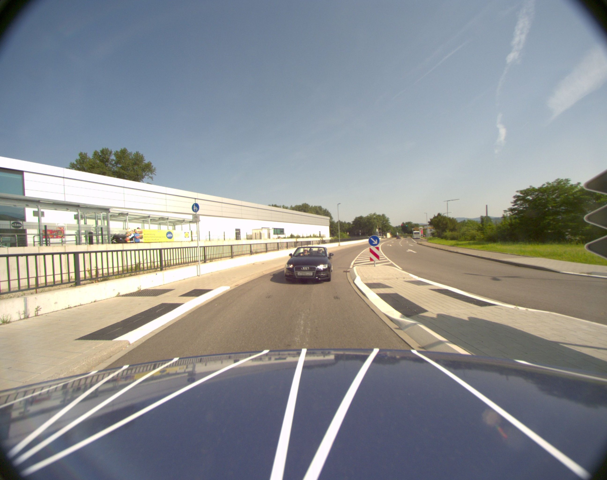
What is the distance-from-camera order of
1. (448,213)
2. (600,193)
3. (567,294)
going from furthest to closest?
(448,213) > (567,294) > (600,193)

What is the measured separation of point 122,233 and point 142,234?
143 inches

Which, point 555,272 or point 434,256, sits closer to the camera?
point 555,272

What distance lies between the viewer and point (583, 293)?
21.8 ft

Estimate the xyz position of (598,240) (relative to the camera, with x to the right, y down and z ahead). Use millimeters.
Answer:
(4115, -31, 2980)

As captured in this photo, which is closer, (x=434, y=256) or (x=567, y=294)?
(x=567, y=294)

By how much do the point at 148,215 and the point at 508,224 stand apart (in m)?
43.1

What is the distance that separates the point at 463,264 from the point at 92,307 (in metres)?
18.3

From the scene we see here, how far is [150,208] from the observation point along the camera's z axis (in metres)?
24.3

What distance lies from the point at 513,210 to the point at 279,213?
3751 centimetres

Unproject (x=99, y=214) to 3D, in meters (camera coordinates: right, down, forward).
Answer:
(-16.24, -2.24, 16.89)

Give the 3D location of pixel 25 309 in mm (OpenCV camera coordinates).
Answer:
(-5727, 1382, 4368)

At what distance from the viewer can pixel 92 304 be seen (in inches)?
217

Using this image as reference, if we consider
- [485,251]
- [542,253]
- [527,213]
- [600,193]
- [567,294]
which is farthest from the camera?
[527,213]

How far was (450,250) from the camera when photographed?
24359 millimetres

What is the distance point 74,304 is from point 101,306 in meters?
0.60

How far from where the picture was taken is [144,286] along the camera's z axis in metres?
6.93

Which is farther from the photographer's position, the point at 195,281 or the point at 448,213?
the point at 448,213

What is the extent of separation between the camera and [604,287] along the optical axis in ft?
24.7

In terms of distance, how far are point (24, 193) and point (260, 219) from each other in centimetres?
2785

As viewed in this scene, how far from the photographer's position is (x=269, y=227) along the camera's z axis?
44.0 m

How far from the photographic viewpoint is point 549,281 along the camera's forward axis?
28.2 feet

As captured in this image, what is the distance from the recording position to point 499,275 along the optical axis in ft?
33.9
